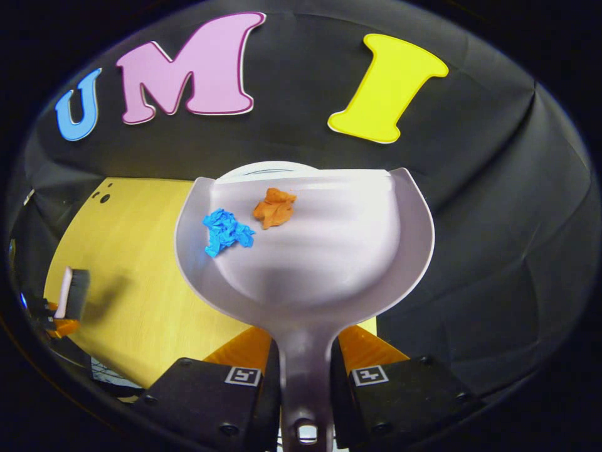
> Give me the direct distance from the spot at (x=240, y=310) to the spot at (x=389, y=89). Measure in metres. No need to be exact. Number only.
0.40
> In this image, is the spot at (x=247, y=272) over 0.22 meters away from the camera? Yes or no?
No
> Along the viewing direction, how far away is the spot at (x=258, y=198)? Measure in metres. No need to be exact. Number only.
0.19
